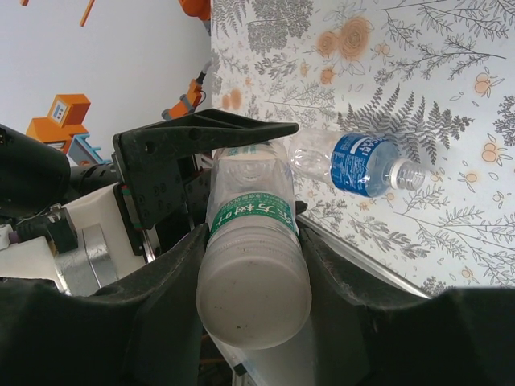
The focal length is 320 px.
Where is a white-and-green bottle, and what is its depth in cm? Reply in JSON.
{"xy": [251, 213], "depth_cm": 13.1}
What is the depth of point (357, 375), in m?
0.07
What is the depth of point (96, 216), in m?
0.18
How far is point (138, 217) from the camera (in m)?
0.19
